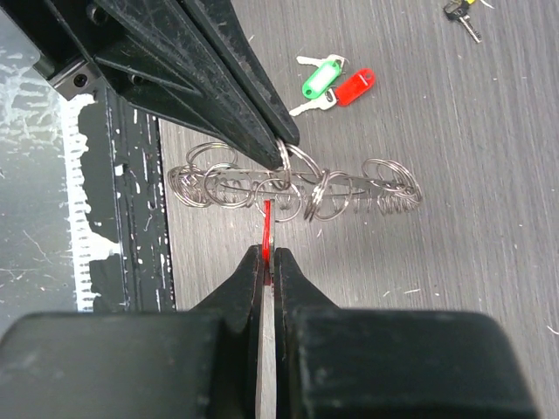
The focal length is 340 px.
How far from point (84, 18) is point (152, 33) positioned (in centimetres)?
3.5

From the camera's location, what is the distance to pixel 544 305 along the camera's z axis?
338 millimetres

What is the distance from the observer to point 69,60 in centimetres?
14.2

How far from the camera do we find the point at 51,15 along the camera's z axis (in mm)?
128

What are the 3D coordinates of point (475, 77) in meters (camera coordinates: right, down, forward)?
(0.210, -0.142, 0.354)

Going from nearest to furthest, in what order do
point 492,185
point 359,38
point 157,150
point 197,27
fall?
1. point 197,27
2. point 492,185
3. point 359,38
4. point 157,150

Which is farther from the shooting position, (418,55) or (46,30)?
(418,55)

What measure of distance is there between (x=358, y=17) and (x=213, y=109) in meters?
0.326

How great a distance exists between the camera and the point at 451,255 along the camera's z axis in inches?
13.94

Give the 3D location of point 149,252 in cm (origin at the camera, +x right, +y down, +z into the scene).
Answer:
(-15.0, 4.7, 41.0)

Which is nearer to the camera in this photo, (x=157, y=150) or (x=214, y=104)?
(x=214, y=104)

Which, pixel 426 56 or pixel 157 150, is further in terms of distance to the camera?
pixel 157 150

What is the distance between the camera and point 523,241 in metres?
0.343

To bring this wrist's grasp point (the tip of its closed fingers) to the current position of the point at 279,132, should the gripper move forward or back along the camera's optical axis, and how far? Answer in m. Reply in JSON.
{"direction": "back", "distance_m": 0.020}

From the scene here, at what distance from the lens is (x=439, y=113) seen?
1.179ft

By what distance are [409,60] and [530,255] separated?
23.7 centimetres

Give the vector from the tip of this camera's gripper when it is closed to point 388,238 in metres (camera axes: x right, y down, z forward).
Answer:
(0.123, 0.009, 0.216)

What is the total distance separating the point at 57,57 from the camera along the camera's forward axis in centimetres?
13.8

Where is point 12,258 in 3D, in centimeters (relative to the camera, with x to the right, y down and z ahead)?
(-33.9, 5.9, 43.8)

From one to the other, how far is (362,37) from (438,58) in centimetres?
8.3

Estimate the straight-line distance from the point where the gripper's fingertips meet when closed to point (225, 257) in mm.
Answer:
253

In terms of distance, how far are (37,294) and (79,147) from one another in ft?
0.641

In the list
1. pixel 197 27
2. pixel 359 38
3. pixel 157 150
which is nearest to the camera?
pixel 197 27

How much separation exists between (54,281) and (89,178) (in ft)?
0.452

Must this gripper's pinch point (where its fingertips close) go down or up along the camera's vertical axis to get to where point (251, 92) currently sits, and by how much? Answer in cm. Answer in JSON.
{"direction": "up", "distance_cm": 6.0}

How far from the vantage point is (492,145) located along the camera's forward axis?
35.0 centimetres

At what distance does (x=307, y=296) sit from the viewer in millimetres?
91
